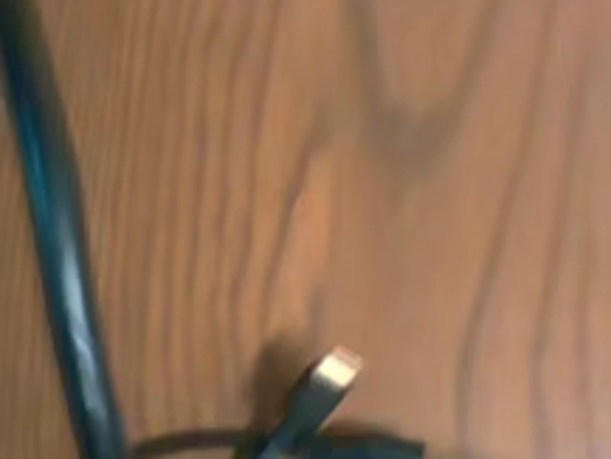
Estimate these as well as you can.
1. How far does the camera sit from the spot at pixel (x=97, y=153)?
~35.6 centimeters
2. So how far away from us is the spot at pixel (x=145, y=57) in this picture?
~37.2 centimeters
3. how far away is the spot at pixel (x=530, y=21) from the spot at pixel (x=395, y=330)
~13.9 centimeters
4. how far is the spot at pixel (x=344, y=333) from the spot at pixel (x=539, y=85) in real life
~12.6 centimeters
